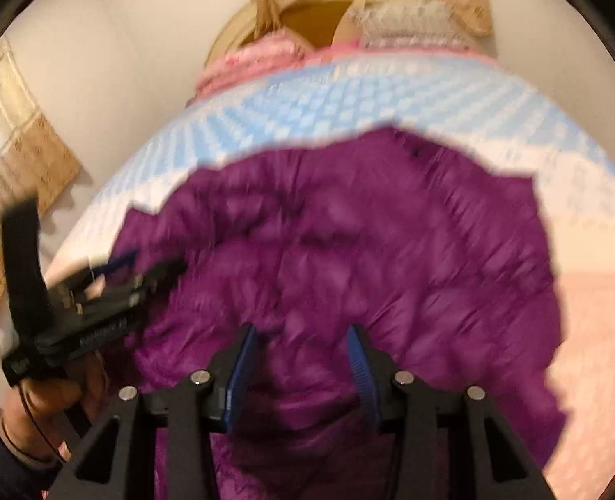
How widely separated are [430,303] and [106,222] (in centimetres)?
61.9

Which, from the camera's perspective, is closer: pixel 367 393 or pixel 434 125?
pixel 367 393

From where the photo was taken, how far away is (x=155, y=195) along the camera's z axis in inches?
15.80

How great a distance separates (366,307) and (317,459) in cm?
8.5

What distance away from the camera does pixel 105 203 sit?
540 millimetres

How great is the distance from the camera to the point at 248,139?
0.42 m

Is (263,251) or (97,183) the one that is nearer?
(263,251)

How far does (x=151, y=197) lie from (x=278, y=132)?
0.871 ft

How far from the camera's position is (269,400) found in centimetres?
10.7

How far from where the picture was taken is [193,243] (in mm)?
185

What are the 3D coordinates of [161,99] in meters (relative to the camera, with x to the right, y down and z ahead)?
(-1.218, -1.314, 1.604)

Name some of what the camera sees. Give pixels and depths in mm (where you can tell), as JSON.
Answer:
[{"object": "purple quilted jacket", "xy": [388, 232], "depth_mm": 153}, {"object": "bed cover", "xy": [306, 105], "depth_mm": 459}, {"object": "curtain", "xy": [15, 150]}]

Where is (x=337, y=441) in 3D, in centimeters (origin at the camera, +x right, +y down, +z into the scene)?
(1.5, 8.8, 9.2)

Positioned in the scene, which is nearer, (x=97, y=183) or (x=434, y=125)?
(x=434, y=125)

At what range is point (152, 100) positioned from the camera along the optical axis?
1.56 metres

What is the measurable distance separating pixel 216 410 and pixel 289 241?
0.13m

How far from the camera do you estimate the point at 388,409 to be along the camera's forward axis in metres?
0.06

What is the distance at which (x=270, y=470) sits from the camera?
0.09 m
